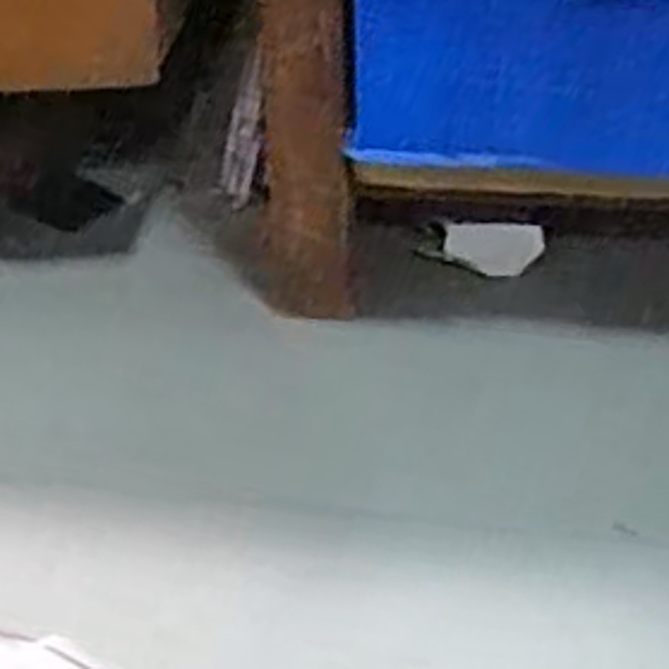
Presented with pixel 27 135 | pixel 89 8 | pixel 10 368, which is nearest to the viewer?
pixel 89 8

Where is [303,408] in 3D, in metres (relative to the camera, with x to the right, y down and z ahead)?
(-0.019, 0.044, 0.827)

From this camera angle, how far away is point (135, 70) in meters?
0.782

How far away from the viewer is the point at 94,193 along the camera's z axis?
983 millimetres

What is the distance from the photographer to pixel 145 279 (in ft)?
2.898

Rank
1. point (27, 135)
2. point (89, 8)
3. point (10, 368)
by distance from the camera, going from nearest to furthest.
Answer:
point (89, 8) → point (10, 368) → point (27, 135)

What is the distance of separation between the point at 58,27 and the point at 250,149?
0.197 metres

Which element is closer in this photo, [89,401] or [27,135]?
[89,401]

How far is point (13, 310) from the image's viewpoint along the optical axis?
866 mm

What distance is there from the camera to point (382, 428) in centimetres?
82.0

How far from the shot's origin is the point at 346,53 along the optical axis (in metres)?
0.769

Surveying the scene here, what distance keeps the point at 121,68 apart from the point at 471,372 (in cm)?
27.1

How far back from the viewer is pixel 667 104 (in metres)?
0.742

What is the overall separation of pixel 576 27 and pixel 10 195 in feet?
1.490

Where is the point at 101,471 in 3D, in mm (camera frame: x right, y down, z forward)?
(-139, 82, 815)

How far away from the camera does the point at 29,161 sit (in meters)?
0.976

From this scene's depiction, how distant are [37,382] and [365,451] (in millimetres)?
209

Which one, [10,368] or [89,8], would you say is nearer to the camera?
[89,8]

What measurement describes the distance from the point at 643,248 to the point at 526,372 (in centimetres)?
13.3

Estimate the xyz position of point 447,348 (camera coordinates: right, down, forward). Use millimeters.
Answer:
(66, 8, 826)

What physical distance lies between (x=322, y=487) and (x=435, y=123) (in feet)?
0.720

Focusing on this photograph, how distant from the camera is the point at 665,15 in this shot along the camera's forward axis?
70.8 centimetres

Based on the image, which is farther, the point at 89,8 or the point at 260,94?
the point at 260,94
